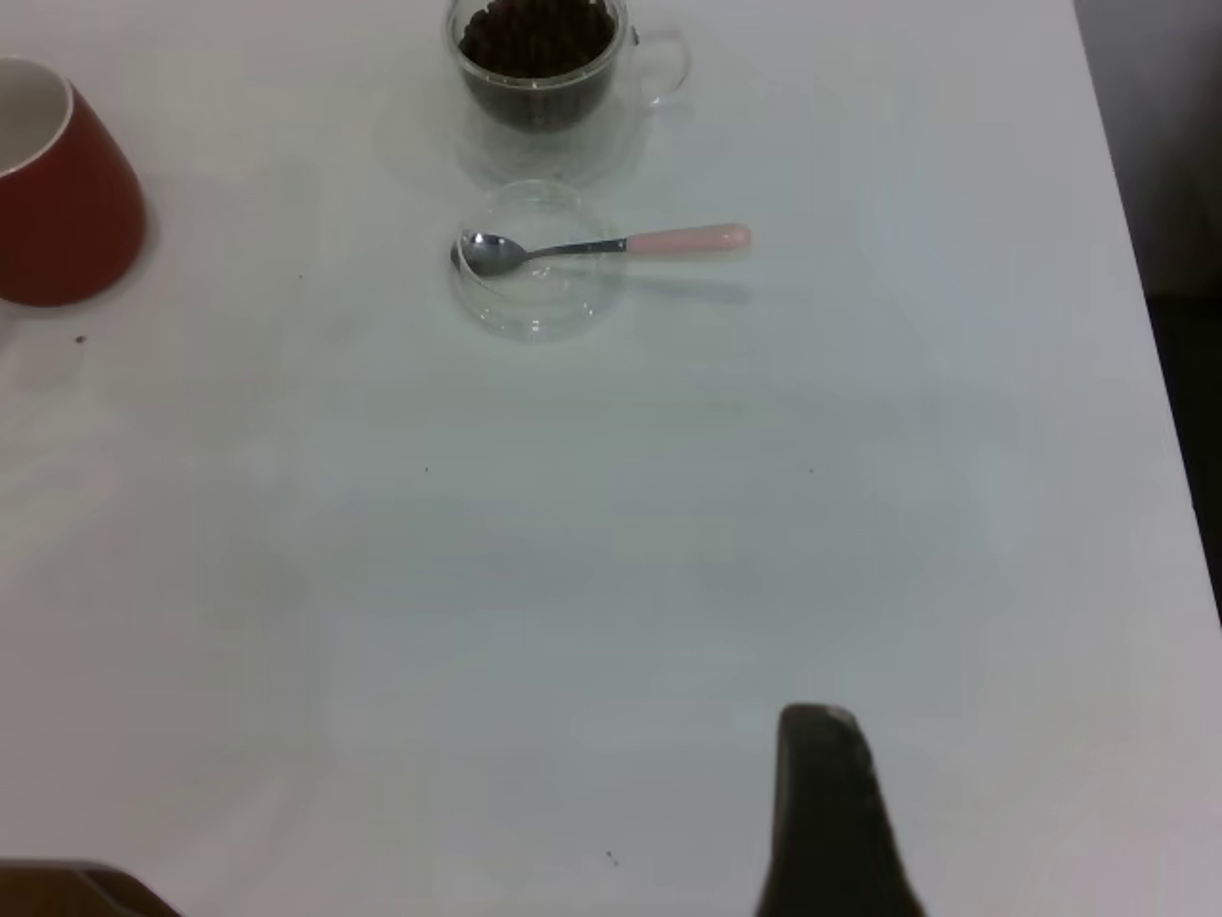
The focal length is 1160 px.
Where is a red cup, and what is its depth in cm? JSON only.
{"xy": [69, 190], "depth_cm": 51.4}
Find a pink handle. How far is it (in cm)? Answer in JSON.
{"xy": [732, 237], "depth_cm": 58.4}
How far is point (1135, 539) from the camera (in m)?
0.512
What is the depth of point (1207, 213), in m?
1.061
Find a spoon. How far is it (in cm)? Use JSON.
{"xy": [489, 256], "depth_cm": 59.2}
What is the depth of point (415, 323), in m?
0.577
